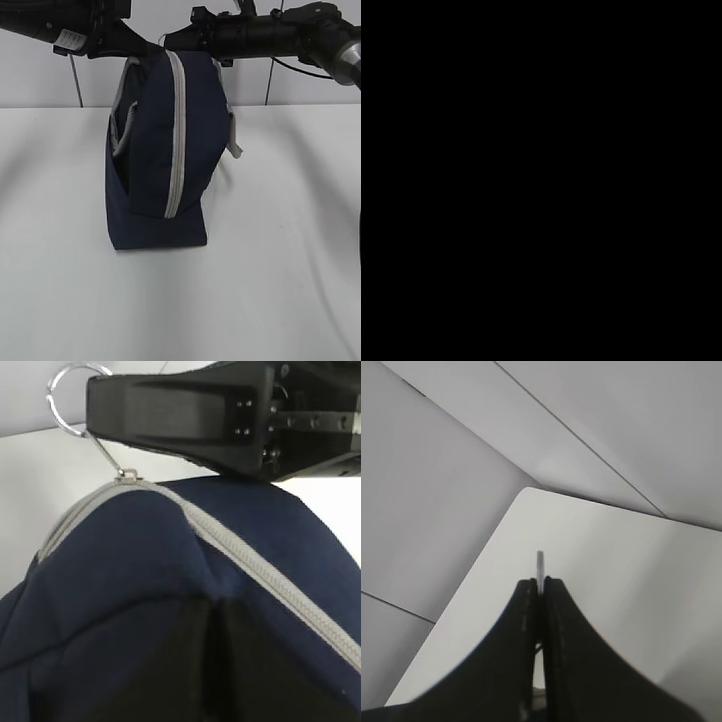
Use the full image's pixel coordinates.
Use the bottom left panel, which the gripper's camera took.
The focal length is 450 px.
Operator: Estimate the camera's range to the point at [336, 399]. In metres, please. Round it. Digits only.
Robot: 0.18
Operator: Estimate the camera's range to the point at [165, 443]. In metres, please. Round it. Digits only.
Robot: 0.19
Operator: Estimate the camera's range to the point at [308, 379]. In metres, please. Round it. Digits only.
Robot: 0.19
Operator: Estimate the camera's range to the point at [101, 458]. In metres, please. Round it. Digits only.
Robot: 0.44
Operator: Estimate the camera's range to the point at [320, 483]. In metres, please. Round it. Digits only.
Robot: 0.61
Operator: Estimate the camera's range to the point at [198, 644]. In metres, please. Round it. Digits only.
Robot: 0.09
